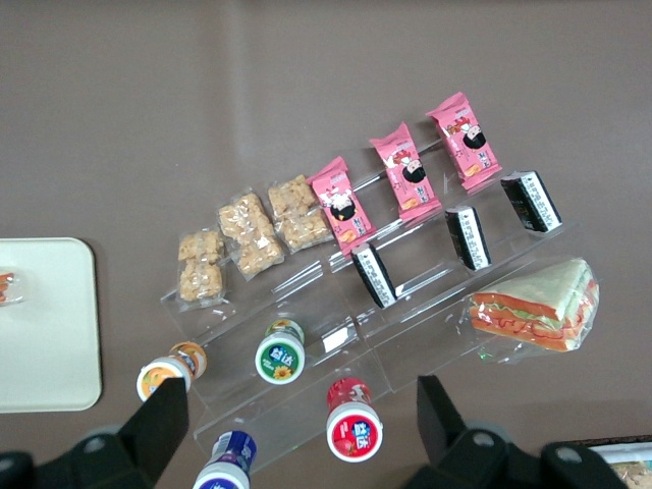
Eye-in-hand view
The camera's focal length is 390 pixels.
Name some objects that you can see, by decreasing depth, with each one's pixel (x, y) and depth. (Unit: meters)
1. clear plastic tray: [321, 289], 0.602 m
2. white tray: [50, 351], 0.597 m
3. pink snack packet: [414, 193], 0.530 m
4. pink snack packet: [347, 219], 0.530 m
5. pink snack packet: [455, 120], 0.525 m
6. blue-labeled white bottle: [233, 453], 0.417 m
7. wrapped sandwich: [553, 307], 0.355 m

